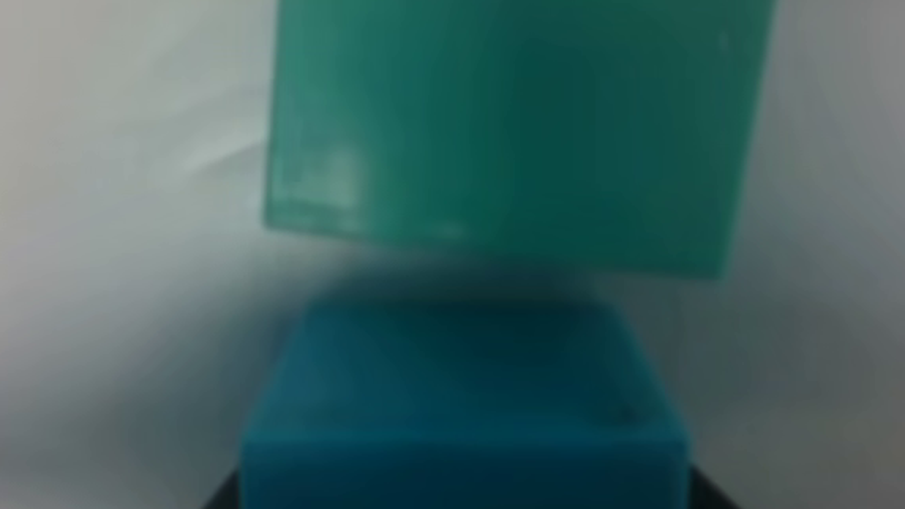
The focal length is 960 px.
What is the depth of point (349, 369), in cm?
11.2
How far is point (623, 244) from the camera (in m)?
0.098
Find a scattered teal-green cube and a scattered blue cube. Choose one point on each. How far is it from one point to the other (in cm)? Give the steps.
Scattered teal-green cube: pixel (523, 65), depth ≈ 9.5 cm
Scattered blue cube: pixel (460, 462), depth ≈ 9.8 cm
Gap across the image ≈ 4.0 cm
Depth gap = 9.8 - 9.5 = 0.3 cm
Total distance = sqrt(gap across the image^2 + depth gap^2) = sqrt(4.0^2 + 0.3^2) = 4.0 cm
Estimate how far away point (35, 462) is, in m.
0.137
